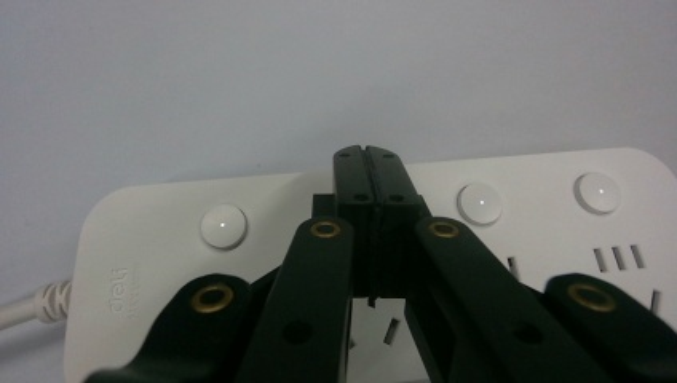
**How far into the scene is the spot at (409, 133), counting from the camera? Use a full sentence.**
The camera is separated from the spot at (409, 133) by 16.1 centimeters.

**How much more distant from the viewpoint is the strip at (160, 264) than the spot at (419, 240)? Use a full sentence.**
Relative to the camera, the strip at (160, 264) is deeper than the spot at (419, 240) by 3.5 centimeters.

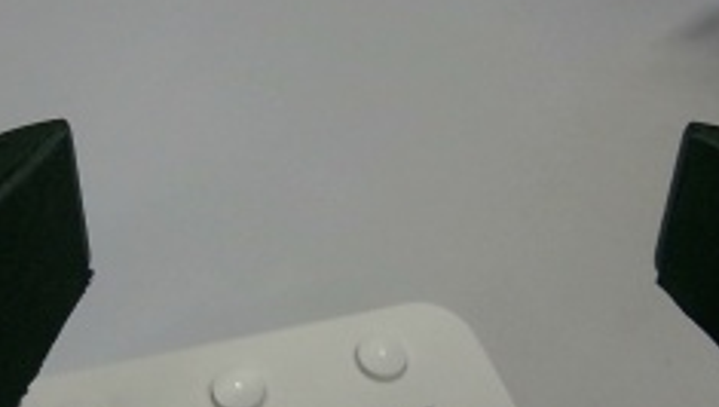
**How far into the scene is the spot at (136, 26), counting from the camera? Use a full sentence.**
The camera is separated from the spot at (136, 26) by 38.3 centimeters.

